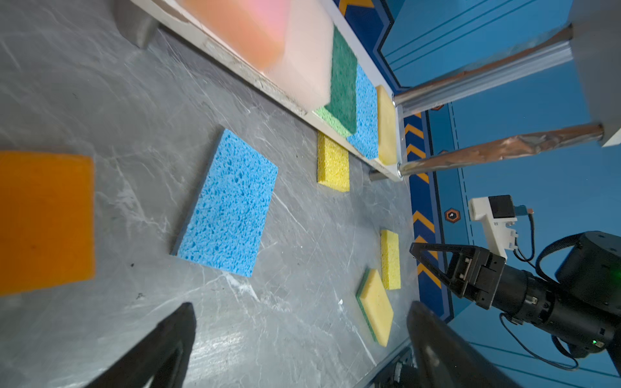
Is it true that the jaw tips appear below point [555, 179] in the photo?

yes

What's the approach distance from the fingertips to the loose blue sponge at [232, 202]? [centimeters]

12.6 centimeters

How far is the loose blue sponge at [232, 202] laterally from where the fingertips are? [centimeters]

left 6.7 centimeters

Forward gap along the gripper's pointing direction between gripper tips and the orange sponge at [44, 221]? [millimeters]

40 millimeters

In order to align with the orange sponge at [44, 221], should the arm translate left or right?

left

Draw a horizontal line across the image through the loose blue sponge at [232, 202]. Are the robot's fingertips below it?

yes

